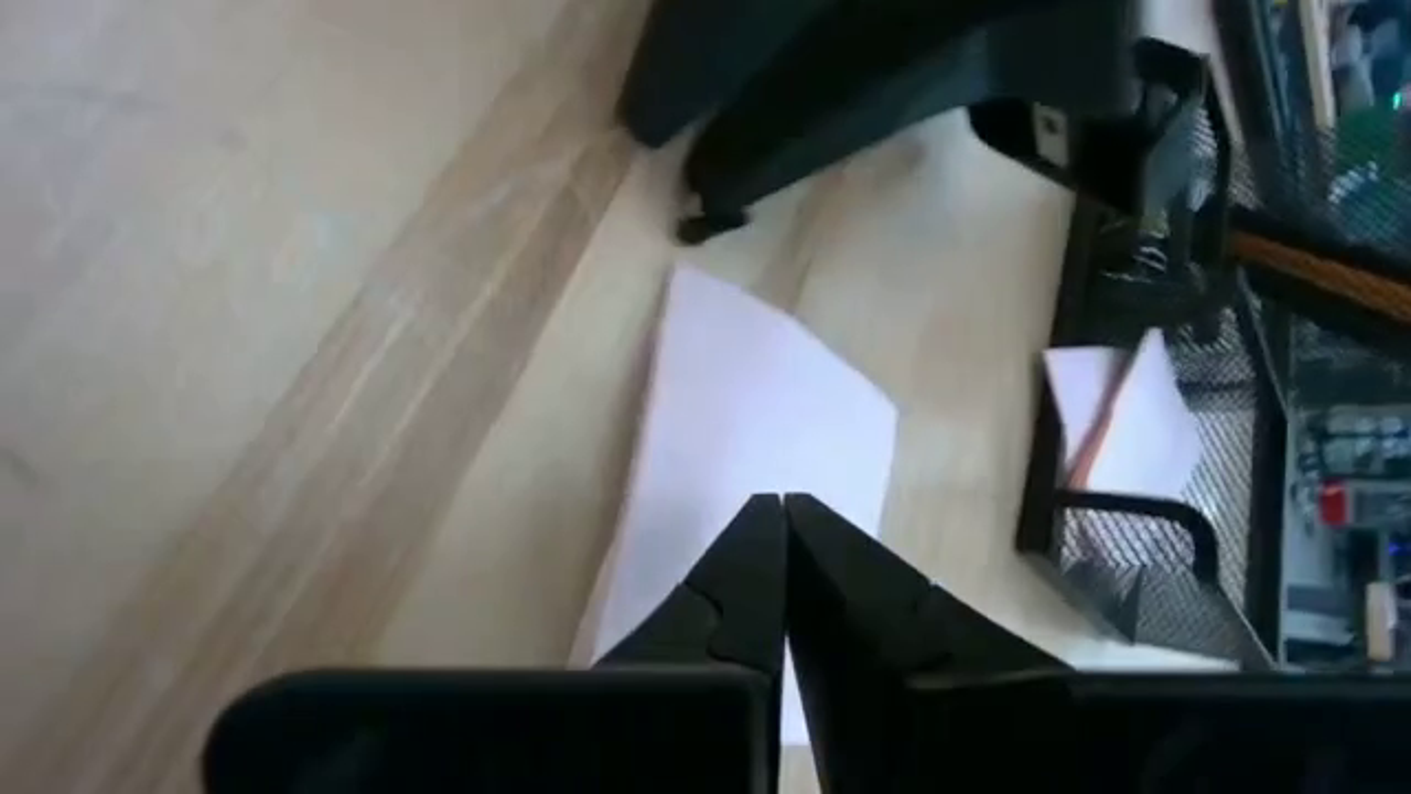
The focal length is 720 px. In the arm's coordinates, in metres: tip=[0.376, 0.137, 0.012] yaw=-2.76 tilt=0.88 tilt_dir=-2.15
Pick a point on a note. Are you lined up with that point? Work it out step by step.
Note: pixel (750, 431)
Spot straight below the gripper: (667, 514)
Gap right in the picture: about 0.022 m
Gap up in the picture: about 0.016 m
Picture right, in the arm's axes = (cos(yaw), sin(yaw)) = (cos(-2.76), sin(-2.76)) = (-0.928, -0.372)
Picture up, in the arm's axes = (-sin(yaw), cos(yaw)) = (0.372, -0.928)
Move = gap right * picture right + gap up * picture up = 0.022 * (-0.928, -0.372) + 0.016 * (0.372, -0.928) = (-0.014, -0.023) m
Target = tip + move = (0.376, 0.137) + (-0.014, -0.023) = (0.362, 0.114) m
Distance to move = sqrt((-0.014)^2 + (-0.023)^2) = 0.027 m
Lined up (within 0.02 m)? 0.027 >= 0.02, so no
